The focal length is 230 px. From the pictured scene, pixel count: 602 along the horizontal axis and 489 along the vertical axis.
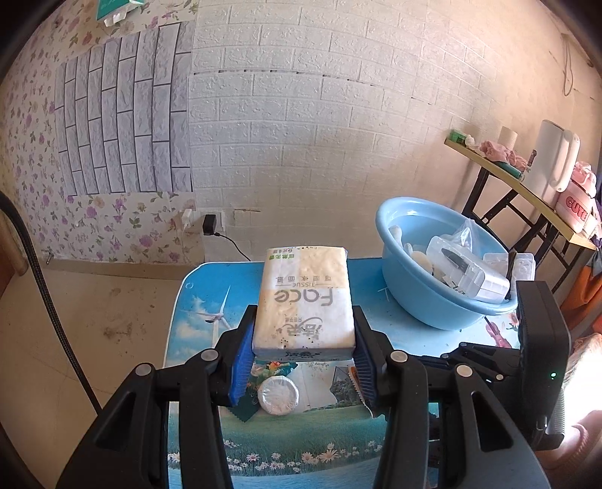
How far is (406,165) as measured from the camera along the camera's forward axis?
2.387 ft

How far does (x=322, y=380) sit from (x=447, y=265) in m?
0.186

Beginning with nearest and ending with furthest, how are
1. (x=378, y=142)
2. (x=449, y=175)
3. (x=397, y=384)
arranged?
(x=397, y=384)
(x=378, y=142)
(x=449, y=175)

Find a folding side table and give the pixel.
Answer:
(526, 196)

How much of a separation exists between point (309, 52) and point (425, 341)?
28.19 inches

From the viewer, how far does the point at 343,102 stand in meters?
0.574

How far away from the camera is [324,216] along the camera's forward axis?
83.4cm

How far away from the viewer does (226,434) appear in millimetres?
149

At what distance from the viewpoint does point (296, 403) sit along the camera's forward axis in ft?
0.592

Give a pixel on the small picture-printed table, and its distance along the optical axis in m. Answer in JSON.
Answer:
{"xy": [195, 301], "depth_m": 0.264}

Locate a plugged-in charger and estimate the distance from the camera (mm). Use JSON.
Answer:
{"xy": [209, 225], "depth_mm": 734}

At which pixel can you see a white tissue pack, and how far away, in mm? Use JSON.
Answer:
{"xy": [303, 296], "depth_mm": 108}

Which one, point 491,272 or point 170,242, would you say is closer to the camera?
point 491,272

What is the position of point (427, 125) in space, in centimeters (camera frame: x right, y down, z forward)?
(43.3, -43.7, 62.6)

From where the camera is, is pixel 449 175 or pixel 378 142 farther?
pixel 449 175

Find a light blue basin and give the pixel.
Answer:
(425, 286)

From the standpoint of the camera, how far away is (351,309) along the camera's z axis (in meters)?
0.105

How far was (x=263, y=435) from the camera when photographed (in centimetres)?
15.4

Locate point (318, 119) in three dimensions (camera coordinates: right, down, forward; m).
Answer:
(0.046, -0.391, 0.607)

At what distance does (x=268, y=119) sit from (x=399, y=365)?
685 mm

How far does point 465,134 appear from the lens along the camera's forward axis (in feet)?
1.950

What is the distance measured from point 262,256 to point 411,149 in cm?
70.3
